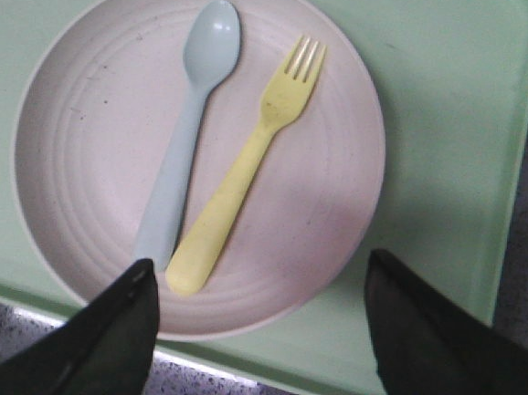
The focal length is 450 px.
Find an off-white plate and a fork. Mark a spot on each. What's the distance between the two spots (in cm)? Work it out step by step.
Off-white plate: at (100, 108), depth ≈ 26.9 cm
Fork: at (290, 88), depth ≈ 26.5 cm
Difference across the image ≈ 11.3 cm
Depth difference = 26.9 − 26.5 = 0.4 cm
Total distance = √(difference across the image² + depth difference²) = √(11.3² + 0.4²) = 11.3 cm
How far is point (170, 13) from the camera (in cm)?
27.3
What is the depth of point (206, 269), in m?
0.245
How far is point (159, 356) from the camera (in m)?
0.252
